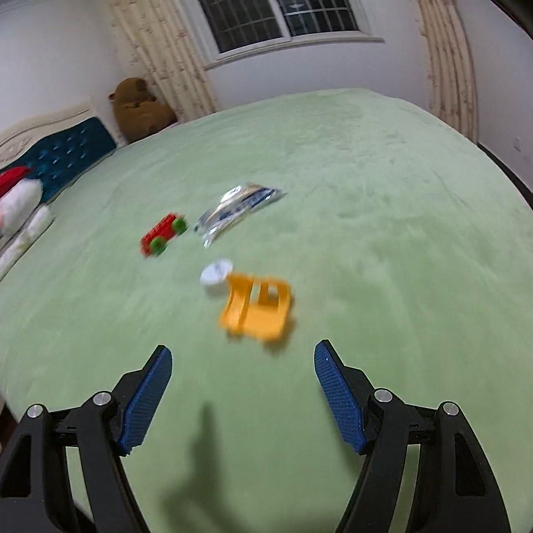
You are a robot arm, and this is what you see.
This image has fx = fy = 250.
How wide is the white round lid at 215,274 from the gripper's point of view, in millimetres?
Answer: 31 mm
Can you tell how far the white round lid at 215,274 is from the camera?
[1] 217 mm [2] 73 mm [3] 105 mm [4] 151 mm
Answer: 1
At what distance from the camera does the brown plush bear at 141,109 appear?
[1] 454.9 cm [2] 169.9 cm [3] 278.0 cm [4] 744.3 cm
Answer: 2
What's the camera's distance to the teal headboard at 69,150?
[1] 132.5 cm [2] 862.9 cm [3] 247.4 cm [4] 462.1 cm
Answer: 1
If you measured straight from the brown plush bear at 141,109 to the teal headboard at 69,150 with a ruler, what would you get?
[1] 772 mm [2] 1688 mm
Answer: 1
